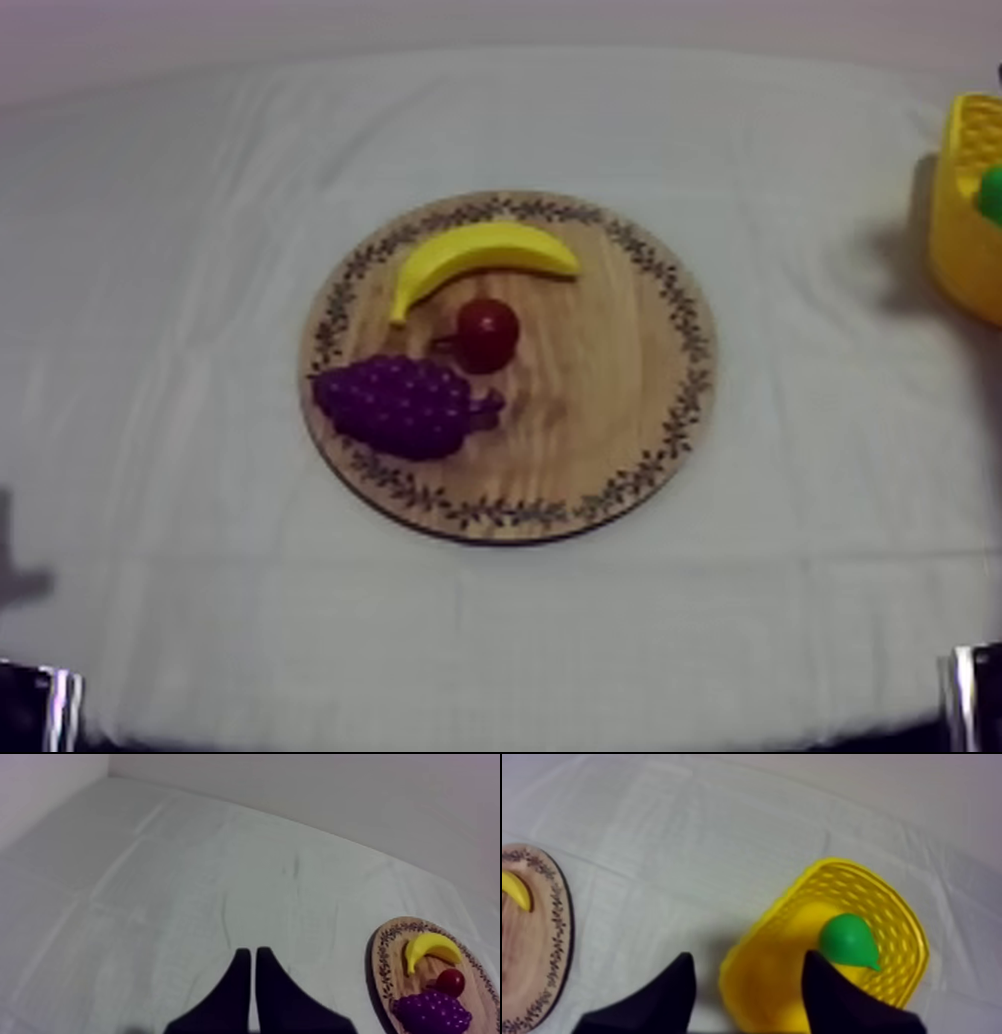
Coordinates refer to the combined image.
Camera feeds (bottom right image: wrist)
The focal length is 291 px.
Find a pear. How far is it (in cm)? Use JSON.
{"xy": [849, 940], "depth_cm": 33.1}
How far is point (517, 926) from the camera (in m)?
0.316
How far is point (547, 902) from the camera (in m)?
0.327
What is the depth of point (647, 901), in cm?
35.7
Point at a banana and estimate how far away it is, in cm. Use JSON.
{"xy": [516, 889], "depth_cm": 30.3}
